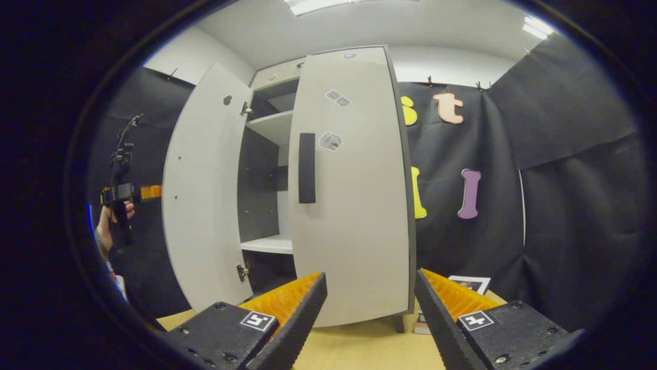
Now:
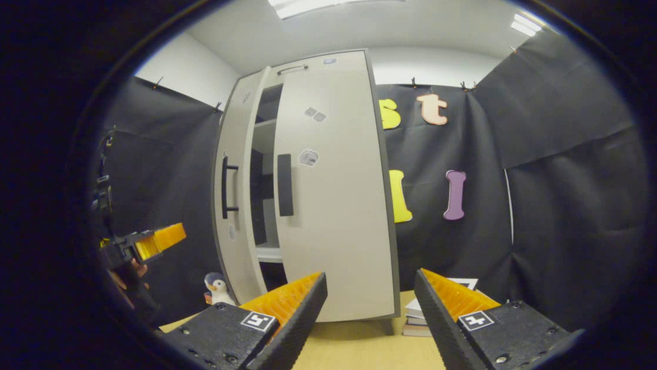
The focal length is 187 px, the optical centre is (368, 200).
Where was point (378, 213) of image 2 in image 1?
[399, 206]
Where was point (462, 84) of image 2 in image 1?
[478, 84]
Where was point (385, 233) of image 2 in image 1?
[404, 228]
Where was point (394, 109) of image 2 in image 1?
[411, 106]
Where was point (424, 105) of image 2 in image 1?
[441, 104]
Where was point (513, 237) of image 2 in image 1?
[524, 239]
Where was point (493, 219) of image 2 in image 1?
[506, 220]
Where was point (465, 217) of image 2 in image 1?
[478, 217]
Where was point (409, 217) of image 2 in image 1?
[423, 214]
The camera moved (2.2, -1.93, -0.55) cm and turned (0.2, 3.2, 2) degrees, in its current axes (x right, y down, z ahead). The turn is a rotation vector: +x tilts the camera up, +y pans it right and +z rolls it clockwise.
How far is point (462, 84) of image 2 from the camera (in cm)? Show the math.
In image 1: (478, 84)
Lens distortion: too large to triangulate
Estimated depth ≈ 90.2 cm
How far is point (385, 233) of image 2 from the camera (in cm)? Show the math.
In image 1: (404, 228)
Lens distortion: small
Without the rotation = (404, 228) rotated by (-0.2, -3.2, -2) degrees = (394, 227)
Shift in x = 394 - 385 = 9 px, too small to triangulate
Estimated depth ≈ 41.6 cm
